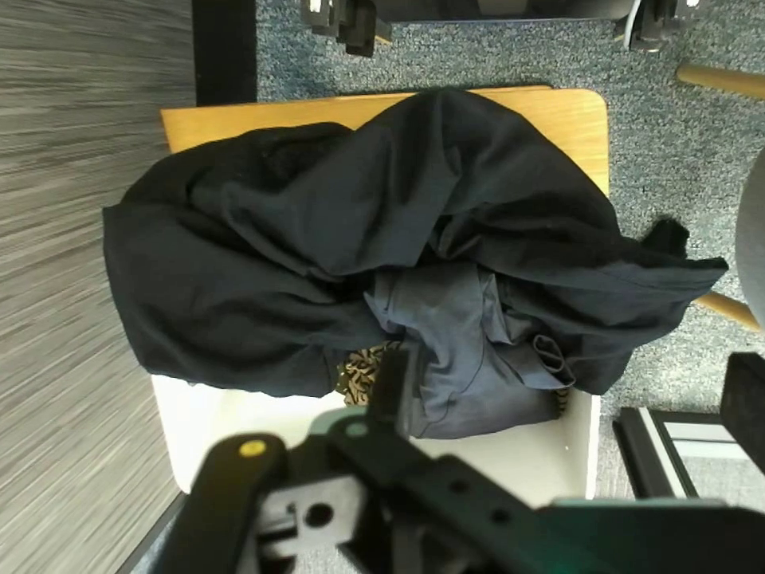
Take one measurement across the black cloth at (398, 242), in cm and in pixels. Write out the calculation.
Real span ≈ 35.6 cm
Opposite edges: (104, 245), (635, 241)
Span in the image = √((635 − 104)² + (245 − 241)²) = 531 px
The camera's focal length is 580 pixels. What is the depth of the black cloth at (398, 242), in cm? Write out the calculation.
Depth = focal length × real span ÷ span in the image = 580 × 35.6 ÷ 531 = 38.9 cm
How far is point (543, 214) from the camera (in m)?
0.413
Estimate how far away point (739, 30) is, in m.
1.178
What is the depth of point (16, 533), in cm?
68.0
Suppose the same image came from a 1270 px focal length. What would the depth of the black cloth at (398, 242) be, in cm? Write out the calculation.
Depth = focal length × real span ÷ span in the image = 1270 × 35.6 ÷ 531 = 85.1 cm
